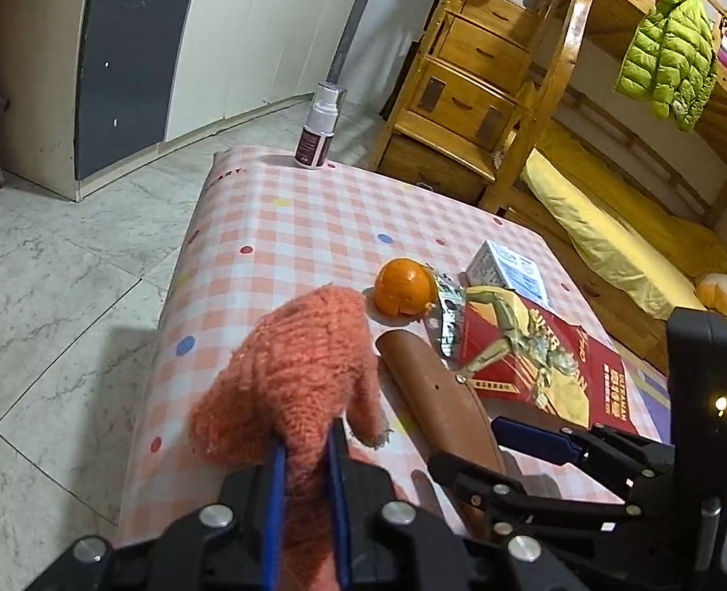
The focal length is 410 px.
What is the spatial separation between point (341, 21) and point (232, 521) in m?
2.549

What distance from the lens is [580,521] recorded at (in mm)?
128

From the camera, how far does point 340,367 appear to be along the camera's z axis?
0.124 metres

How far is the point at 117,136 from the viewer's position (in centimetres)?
91.3

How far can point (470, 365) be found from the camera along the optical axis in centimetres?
26.4

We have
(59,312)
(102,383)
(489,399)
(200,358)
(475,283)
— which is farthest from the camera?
(59,312)

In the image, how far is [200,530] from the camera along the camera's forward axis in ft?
0.203

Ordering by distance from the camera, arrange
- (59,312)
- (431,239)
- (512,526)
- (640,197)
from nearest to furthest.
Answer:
1. (512,526)
2. (431,239)
3. (59,312)
4. (640,197)

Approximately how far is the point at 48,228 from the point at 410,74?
3.932 feet

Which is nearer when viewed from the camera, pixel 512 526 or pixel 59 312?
pixel 512 526

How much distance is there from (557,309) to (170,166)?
120.1 cm

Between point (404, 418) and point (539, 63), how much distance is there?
9.263ft

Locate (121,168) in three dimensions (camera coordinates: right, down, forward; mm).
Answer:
(-699, -400, 1013)

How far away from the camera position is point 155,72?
92.1cm

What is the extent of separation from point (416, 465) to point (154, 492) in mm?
136

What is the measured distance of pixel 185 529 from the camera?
0.200 feet

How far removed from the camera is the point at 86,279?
721mm

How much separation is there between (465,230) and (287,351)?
0.389 meters

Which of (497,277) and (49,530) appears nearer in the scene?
(497,277)

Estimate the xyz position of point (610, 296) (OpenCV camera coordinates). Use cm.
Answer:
(101.1, -2.6, 143.9)

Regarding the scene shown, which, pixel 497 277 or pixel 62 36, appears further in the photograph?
pixel 62 36

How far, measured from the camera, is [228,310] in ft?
0.789

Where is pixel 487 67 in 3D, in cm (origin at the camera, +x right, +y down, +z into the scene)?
(65.2, -114.8, 174.9)
